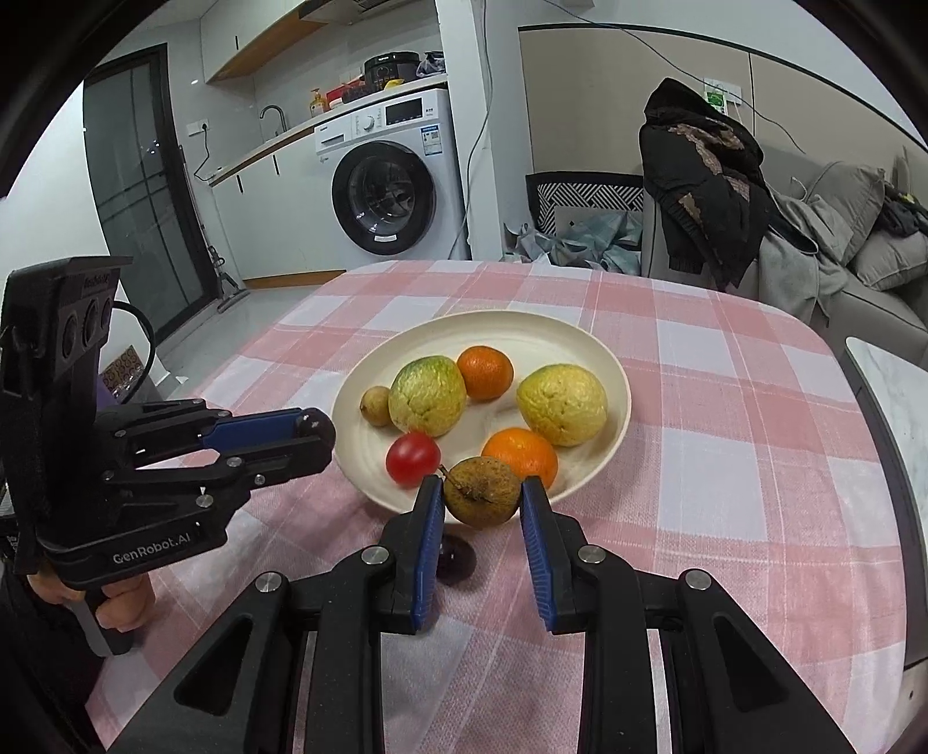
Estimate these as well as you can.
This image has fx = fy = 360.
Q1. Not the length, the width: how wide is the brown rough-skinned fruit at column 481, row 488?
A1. Close to 2.5cm.

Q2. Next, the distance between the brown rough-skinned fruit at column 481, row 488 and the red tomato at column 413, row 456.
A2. About 8.6cm, straight-line.

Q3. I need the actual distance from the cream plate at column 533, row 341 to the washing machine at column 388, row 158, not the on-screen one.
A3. Estimated: 115.7cm.

